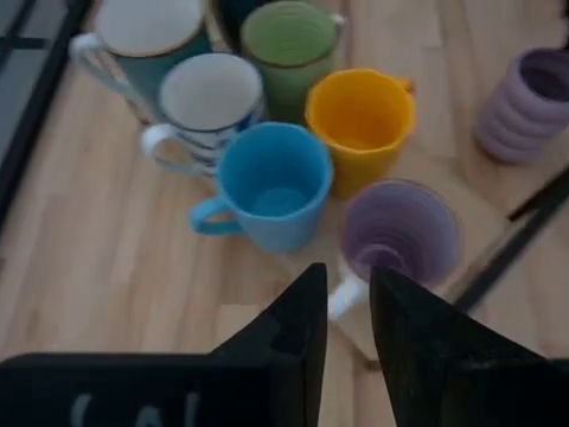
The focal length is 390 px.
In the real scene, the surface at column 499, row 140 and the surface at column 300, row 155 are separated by 9 inches, point to point.
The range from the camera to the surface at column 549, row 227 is 15 inches.
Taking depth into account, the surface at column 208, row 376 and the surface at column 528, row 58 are 18 inches apart.
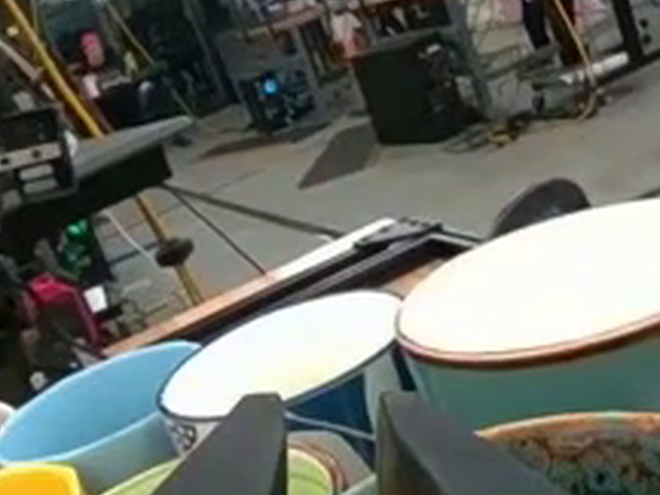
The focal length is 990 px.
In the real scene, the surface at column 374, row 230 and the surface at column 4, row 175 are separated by 17 inches, point to point.
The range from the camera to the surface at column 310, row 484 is 10 inches.
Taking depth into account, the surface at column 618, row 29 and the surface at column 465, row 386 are 207 inches apart.
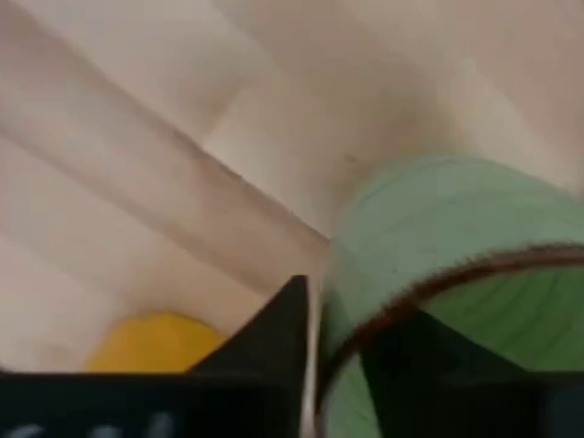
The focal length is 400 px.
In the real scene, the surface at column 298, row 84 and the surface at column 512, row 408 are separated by 6 inches, point to point.
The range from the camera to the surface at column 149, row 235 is 8 inches.
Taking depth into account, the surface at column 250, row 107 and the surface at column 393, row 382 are 5 inches apart.
